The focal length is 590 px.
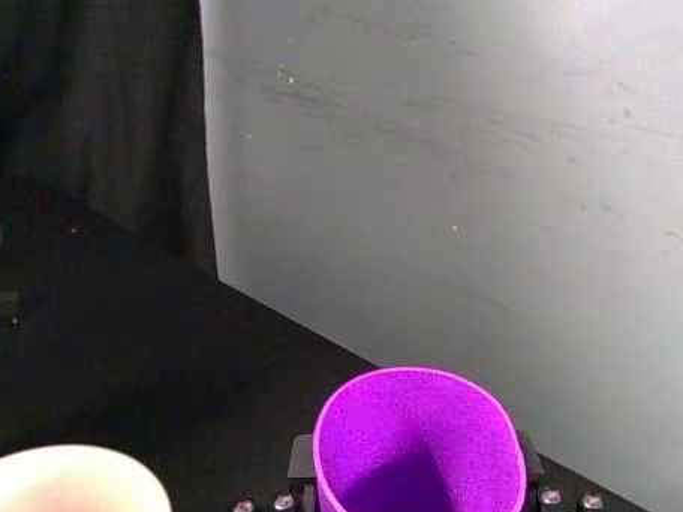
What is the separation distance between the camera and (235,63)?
984 millimetres

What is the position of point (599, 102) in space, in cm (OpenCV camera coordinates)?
(29.7, -17.7, 65.7)

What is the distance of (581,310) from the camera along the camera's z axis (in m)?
0.748

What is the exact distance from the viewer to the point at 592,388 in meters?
0.771

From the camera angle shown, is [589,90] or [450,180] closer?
[589,90]

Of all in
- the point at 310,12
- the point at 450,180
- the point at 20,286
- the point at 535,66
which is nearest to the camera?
the point at 20,286

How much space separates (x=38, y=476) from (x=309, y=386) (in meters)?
0.242

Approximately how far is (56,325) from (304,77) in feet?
1.692

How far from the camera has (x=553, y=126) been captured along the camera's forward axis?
69.8 cm

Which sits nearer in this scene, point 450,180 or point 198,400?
point 198,400

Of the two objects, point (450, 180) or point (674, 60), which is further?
point (450, 180)

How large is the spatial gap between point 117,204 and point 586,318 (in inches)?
30.51

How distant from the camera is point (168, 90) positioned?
0.947 meters

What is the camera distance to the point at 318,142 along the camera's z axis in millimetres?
927

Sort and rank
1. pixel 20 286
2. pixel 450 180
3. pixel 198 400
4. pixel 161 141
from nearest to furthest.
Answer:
pixel 198 400 → pixel 20 286 → pixel 450 180 → pixel 161 141

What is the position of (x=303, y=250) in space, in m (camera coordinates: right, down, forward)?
(-0.064, -0.010, 1.021)

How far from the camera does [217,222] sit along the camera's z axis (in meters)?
1.137

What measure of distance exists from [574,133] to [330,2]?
0.397m

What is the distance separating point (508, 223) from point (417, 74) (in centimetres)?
23.7

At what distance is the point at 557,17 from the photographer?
65.7 cm

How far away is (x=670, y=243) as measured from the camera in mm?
657

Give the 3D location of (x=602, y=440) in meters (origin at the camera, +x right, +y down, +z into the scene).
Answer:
(0.355, 0.251, 0.786)

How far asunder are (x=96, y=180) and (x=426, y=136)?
0.568m
